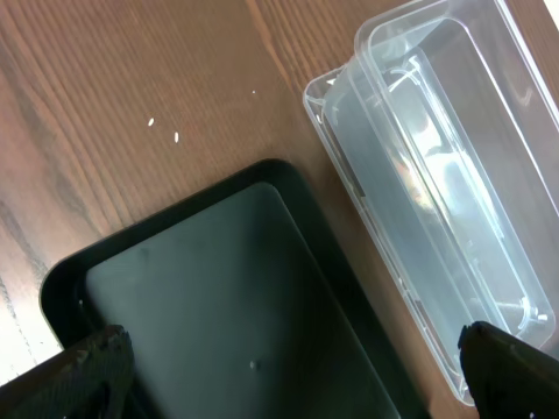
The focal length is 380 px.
Query: I need to know whether the matte black tray at pixel (223, 279) is less than 10 cm from the hand's fingertips.
Result: no
